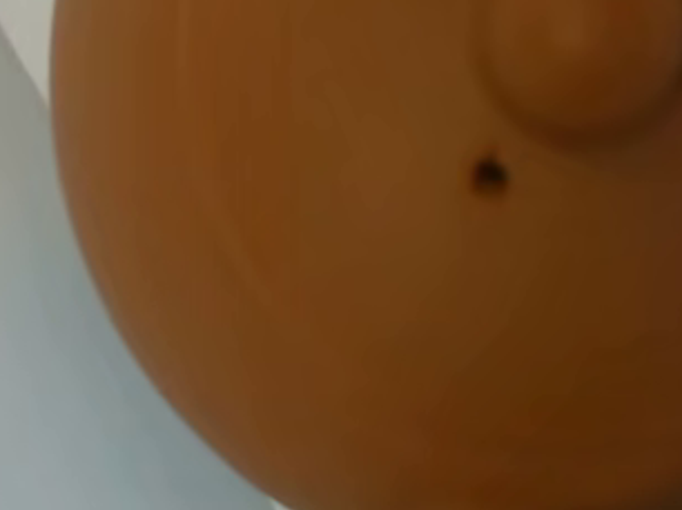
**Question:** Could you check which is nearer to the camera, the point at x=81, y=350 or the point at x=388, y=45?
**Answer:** The point at x=388, y=45 is nearer.

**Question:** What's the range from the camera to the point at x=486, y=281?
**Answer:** It's roughly 9.1 centimeters from the lens.

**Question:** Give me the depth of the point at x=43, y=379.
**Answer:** 41.6 centimeters, roughly.

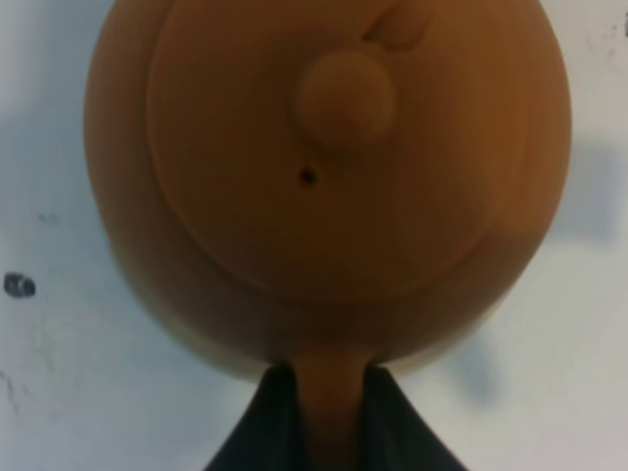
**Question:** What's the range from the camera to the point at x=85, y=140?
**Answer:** It's roughly 15.9 centimeters from the lens.

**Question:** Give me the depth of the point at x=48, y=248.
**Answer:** 17.3 centimeters, roughly.

